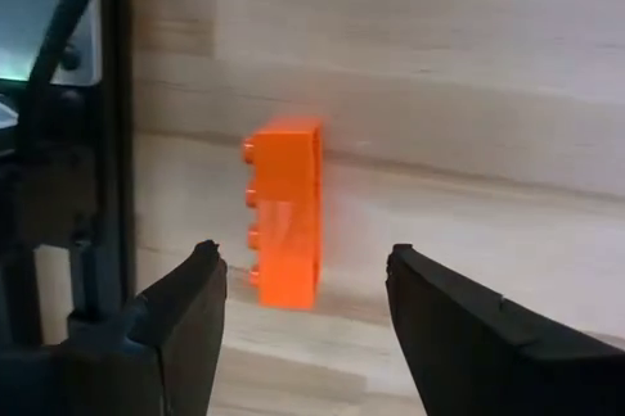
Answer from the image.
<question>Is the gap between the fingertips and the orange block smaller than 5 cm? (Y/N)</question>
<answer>Y</answer>
